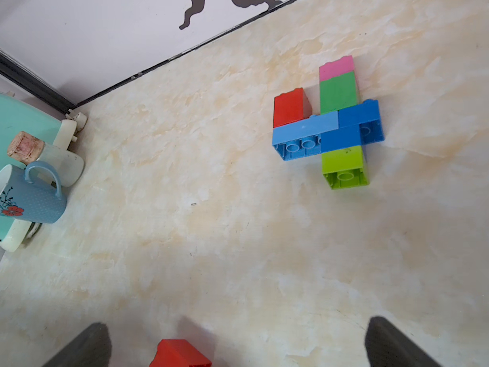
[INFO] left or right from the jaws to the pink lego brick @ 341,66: right
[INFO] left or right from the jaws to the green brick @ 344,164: right
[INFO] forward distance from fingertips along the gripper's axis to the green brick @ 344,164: 13.8 centimetres
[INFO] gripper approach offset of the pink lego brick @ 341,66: 21.6 centimetres
